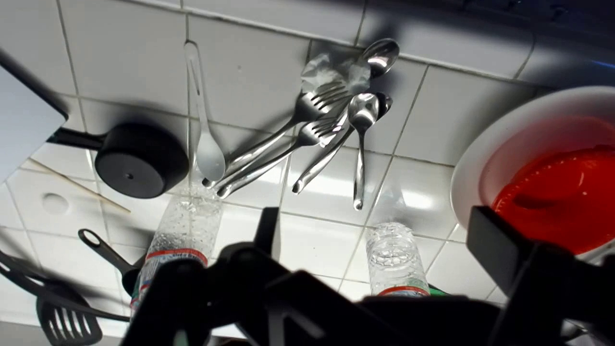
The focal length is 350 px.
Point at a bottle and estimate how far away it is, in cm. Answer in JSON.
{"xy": [394, 257], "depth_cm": 40.2}
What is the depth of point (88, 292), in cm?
57.1
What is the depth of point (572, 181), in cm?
38.3
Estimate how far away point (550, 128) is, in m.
0.344
